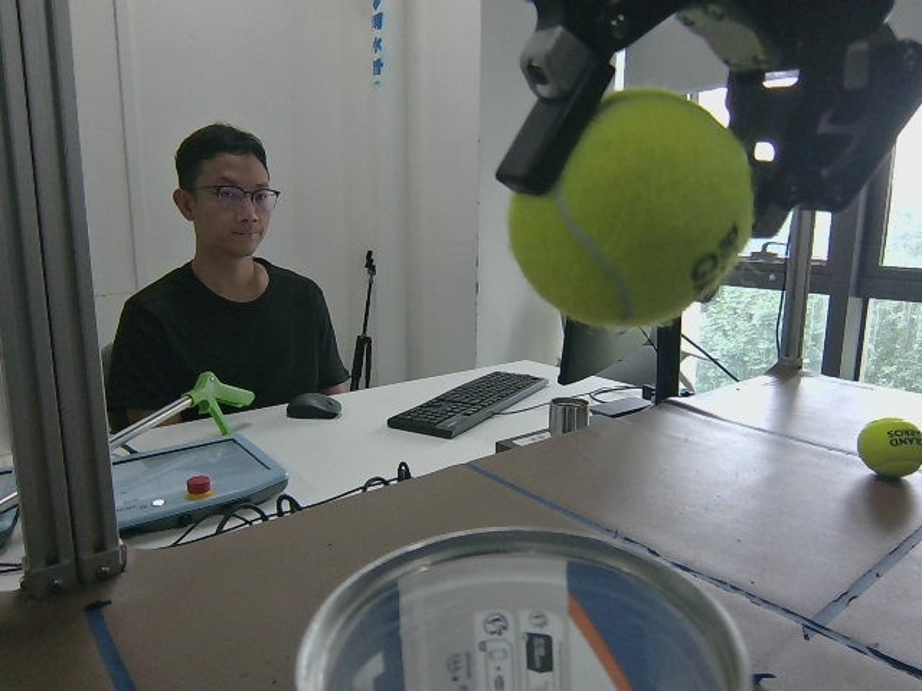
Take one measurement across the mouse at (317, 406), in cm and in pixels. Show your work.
Physical span ≈ 10.1 cm
Endpoints: (288, 405), (342, 407)
Apparent span = √((342 - 288)² + (407 - 405)²) = 54 px
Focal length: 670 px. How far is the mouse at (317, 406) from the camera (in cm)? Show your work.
Depth = focal length · physical span / apparent span = 670 · 10.1 / 54 = 125.3 cm
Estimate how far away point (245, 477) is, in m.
0.934
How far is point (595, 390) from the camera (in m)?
1.489
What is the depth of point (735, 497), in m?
0.700
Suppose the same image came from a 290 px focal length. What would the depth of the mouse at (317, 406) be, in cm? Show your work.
Depth = focal length · physical span / apparent span = 290 · 10.1 / 54 = 54.2 cm
